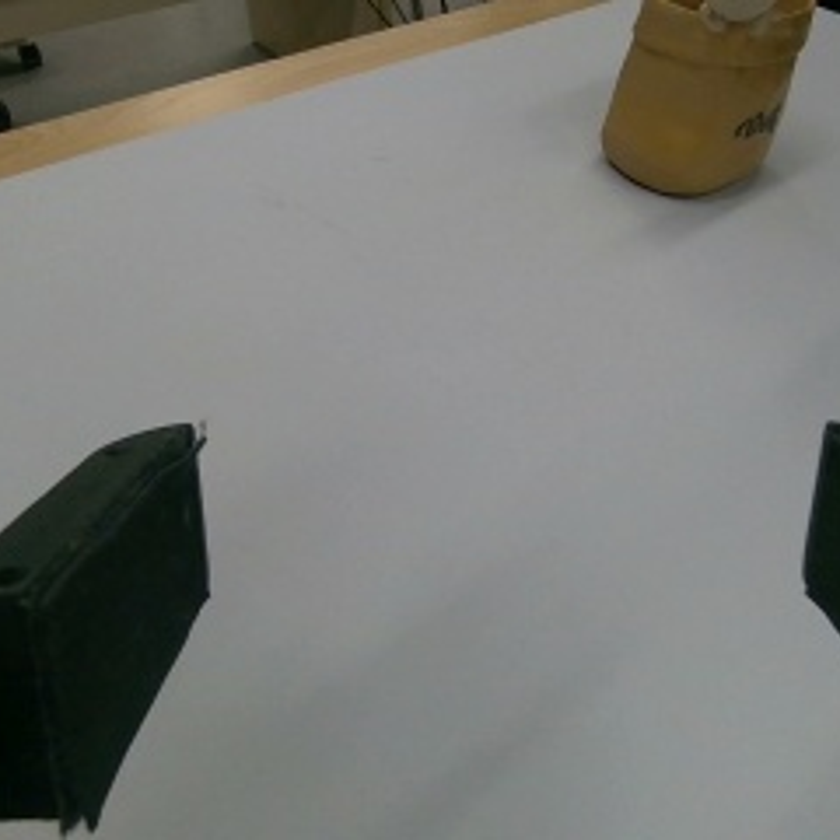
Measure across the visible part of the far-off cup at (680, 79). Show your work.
Physical span ≈ 7.5 cm
Edges: (623, 61), (783, 112)
Apparent span = √((783 − 623)² + (112 − 61)²) = 168 px
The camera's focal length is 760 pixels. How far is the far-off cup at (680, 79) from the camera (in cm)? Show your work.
Distance = focal length × physical span / apparent span = 760 × 7.5 / 168 = 33.9 cm
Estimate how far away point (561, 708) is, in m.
0.187
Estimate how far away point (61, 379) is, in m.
0.265
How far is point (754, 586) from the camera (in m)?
0.211
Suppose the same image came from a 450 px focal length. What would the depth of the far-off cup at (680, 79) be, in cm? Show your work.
Distance = focal length × physical span / apparent span = 450 × 7.5 / 168 = 20.1 cm
